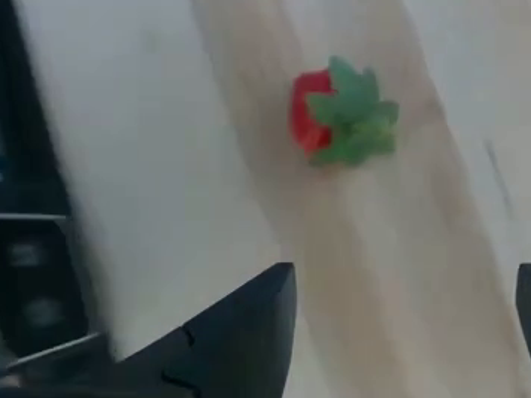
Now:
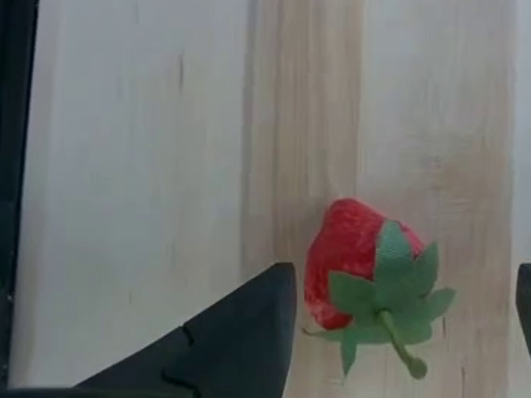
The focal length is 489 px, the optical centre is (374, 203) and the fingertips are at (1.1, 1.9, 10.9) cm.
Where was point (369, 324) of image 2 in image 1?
[345, 138]
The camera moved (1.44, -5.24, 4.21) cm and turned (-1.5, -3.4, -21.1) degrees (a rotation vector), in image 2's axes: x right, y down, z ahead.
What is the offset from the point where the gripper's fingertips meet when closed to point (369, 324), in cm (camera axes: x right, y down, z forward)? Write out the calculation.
In image 1: (345, 138)
Lens distortion: small
Corrected for the turn = (345, 138) rotated by (1.5, 3.4, 21.1) degrees = (401, 124)
Parallax in y = 124 - 324 = -200 px
Pixels from centre = 124 - 203 = -79 px
Depth = (focal length * move down - pixels from centre * move ahead) / parallax = (489 * (-5.24) - (-79) * 4.21) / (-200) = (-2562.36 - (-332.59)) / (-200) = -2229.77 / (-200) = 11.1 cm
Right of the camera = (x - centre x) * depth / focal length = (369 - 374) * 11.1 / 489 = -0.1 cm
Down from the camera = (y - centre y) * depth / focal length = (324 - 203) * 11.1 / 489 = 2.7 cm
From the fingertips = (right, down, depth) - fingertips = (-0.1, 2.7, 11.1) - (1.1, 1.9, 10.9) = (-1.2, 0.8, 0.2) cm
Would closing now pinch that exact spot? yes
